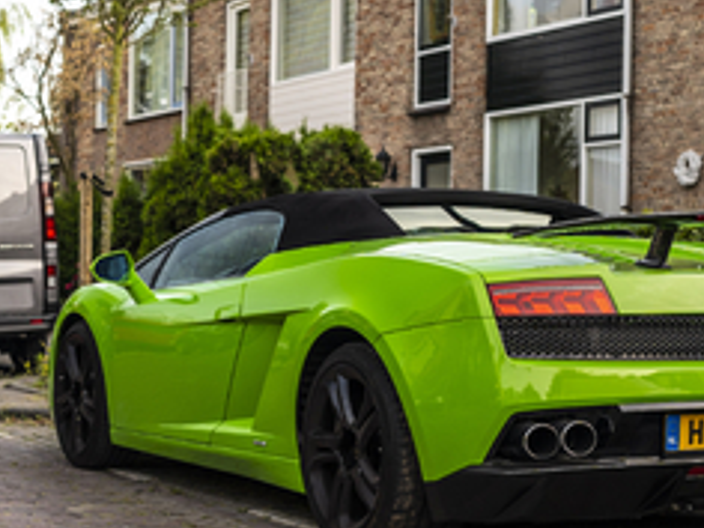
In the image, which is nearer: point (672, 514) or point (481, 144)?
point (672, 514)

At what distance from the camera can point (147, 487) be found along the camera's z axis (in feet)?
26.7

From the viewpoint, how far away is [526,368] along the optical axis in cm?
549

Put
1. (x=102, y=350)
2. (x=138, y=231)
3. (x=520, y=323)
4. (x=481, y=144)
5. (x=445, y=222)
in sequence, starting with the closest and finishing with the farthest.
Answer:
(x=520, y=323) → (x=445, y=222) → (x=102, y=350) → (x=481, y=144) → (x=138, y=231)

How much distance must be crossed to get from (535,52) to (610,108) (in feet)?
5.34

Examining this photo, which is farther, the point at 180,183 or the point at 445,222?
the point at 180,183

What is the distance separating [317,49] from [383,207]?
18752 mm

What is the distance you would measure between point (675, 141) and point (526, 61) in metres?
3.01

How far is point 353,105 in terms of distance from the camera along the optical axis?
2389 cm

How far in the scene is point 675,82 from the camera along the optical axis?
17.9 metres

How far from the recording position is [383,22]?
76.3 ft

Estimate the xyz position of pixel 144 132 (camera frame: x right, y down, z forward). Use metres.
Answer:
(-3.83, -2.42, 30.78)

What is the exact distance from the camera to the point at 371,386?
593 centimetres

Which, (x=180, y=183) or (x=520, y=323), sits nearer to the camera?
(x=520, y=323)

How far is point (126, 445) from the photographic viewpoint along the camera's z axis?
8243 mm

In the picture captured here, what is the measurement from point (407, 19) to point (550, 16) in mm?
3084

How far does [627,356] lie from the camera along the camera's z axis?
5655 mm

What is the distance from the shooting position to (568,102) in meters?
19.5

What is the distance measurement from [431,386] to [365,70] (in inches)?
718

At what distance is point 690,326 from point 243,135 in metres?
11.9

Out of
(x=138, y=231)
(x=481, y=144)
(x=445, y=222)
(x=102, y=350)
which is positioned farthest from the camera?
(x=138, y=231)

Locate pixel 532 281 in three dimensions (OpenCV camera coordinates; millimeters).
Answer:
(605, 60, 5609)

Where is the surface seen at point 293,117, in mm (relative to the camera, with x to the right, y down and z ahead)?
(-897, -2248, 25684)
